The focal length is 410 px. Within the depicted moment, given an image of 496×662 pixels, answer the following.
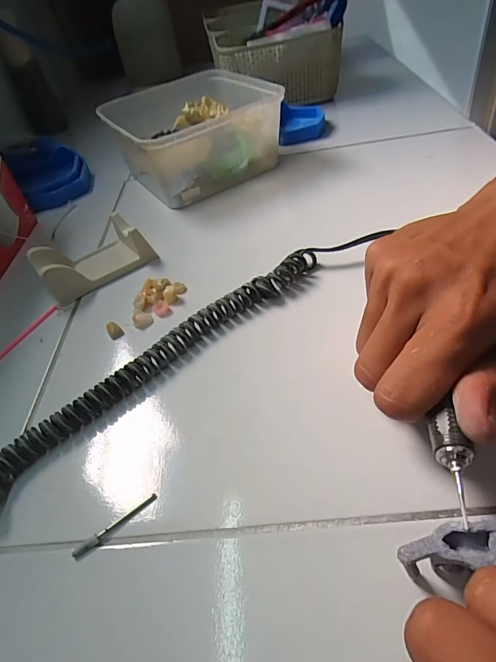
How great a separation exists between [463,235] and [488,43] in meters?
1.784

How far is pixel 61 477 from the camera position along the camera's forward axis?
0.228 m

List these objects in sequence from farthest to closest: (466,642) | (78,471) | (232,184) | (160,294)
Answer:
(232,184)
(160,294)
(78,471)
(466,642)

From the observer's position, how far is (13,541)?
0.206 m

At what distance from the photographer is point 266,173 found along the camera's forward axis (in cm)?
44.1

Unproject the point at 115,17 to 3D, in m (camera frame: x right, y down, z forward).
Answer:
(-0.220, -0.520, 0.683)

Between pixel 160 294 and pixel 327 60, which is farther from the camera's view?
pixel 327 60

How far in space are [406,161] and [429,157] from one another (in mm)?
22

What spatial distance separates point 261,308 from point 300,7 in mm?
499

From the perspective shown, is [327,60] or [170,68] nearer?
[327,60]

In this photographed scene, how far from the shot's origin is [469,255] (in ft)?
0.617

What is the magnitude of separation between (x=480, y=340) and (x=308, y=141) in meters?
0.382

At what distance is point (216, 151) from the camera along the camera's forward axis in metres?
0.396

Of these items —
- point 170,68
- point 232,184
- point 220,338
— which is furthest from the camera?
point 170,68

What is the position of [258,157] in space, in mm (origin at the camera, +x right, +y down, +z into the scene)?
(11, -181, 429)

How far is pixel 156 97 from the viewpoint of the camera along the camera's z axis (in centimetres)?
47.8

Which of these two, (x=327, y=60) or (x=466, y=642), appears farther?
(x=327, y=60)

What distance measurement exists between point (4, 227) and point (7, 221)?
0.010 meters

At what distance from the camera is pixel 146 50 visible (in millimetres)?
735

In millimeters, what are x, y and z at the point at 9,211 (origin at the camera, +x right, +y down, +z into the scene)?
(-226, -113, 390)

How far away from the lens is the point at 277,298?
0.298m

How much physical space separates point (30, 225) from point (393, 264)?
0.377 metres

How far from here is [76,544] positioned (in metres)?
0.201
